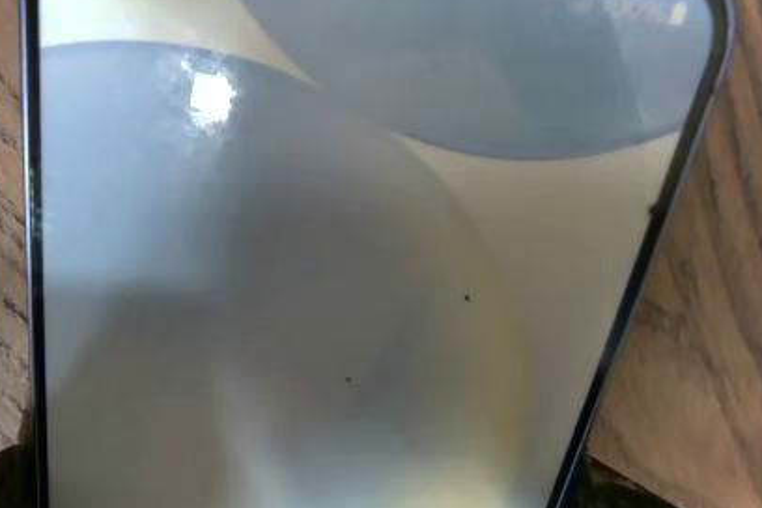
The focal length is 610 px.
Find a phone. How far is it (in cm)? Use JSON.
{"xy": [365, 118], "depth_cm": 6.6}
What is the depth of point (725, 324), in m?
0.088
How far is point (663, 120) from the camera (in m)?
0.065
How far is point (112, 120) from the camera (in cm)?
6.7
